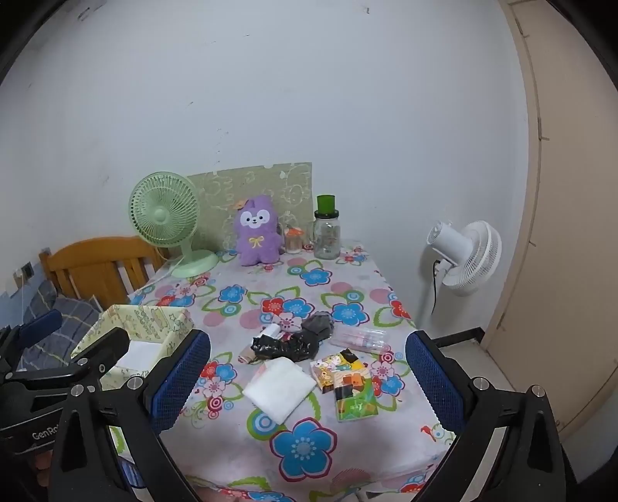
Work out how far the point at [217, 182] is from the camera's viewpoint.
73.2cm
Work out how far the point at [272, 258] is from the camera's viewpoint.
71.5cm
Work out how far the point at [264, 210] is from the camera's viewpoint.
72.8cm
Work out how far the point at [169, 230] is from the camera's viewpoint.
56.5cm
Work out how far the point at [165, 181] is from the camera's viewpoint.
51.2cm
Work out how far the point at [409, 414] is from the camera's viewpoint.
26.6cm
